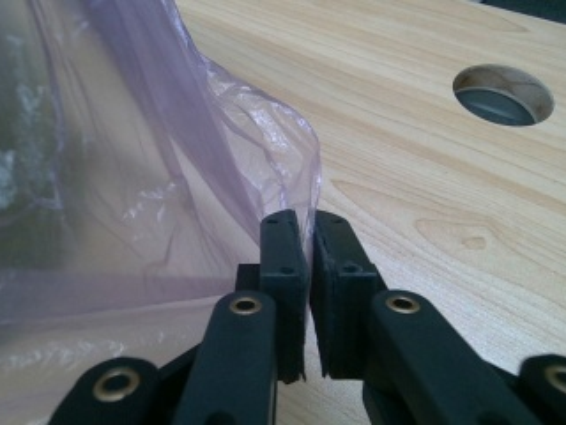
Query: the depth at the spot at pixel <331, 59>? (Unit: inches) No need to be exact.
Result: 9 in.
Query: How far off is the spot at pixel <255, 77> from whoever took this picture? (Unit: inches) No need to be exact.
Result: 8 in.
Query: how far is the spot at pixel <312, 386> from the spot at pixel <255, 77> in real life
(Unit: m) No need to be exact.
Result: 0.16 m.
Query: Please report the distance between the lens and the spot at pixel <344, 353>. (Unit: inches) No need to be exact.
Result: 3 in.
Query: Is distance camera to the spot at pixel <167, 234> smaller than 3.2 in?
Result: No.
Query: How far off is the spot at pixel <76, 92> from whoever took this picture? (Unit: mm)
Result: 197 mm.
